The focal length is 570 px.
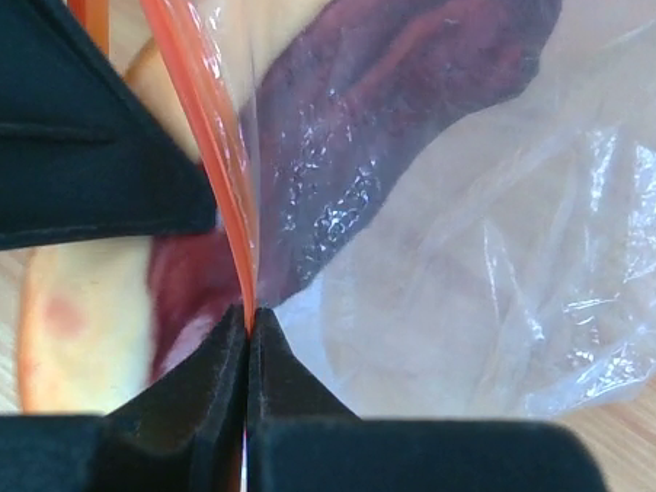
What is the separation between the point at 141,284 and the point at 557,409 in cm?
24.9

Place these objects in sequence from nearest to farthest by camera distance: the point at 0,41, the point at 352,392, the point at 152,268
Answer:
the point at 0,41 → the point at 152,268 → the point at 352,392

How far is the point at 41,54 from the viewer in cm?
11.0

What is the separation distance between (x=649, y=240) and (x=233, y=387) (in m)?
0.296

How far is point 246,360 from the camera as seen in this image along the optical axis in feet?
0.353

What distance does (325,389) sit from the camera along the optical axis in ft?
0.299

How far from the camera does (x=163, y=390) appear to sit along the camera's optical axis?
0.285 ft

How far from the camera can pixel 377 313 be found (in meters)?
0.313

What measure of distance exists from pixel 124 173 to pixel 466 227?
0.733 ft

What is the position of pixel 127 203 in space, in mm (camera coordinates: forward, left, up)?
(130, 48, 10)

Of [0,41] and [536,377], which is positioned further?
[536,377]

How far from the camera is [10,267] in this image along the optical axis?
308 mm

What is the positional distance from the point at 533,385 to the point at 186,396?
26.5cm

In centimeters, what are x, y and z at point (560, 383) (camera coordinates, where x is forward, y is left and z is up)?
(31.1, -12.3, -7.3)

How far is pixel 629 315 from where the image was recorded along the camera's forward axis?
1.035ft

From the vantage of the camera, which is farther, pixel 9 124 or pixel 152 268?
pixel 152 268

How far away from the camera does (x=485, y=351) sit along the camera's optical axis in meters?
0.310
